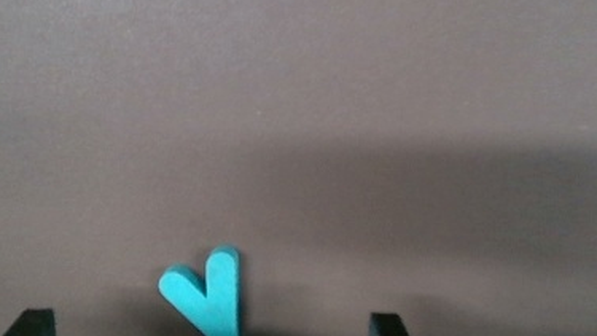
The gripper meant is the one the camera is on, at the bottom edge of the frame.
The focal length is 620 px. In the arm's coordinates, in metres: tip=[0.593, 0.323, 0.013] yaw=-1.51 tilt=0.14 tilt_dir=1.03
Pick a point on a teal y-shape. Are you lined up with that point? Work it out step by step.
Teal y-shape: pixel (207, 304)
Going straight down, the gripper lands at: (223, 320)
Gap right in the image: about -0.005 m
Gap up in the image: about 0.004 m
Image right, in the arm's axes = (cos(yaw), sin(yaw)) = (cos(-1.51), sin(-1.51)) = (0.061, -0.998)
Image up, in the arm's axes = (-sin(yaw), cos(yaw)) = (0.998, 0.061)
Move = gap right * image right + gap up * image up = -0.005 * (0.061, -0.998) + 0.004 * (0.998, 0.061) = (0.004, 0.005) m
New position = tip + move = (0.593, 0.323) + (0.004, 0.005) = (0.597, 0.328) m
Length of the move = sqrt(0.004^2 + 0.005^2) = 0.006 m
Lined up (within 0.02 m)? 0.006 < 0.02, so yes
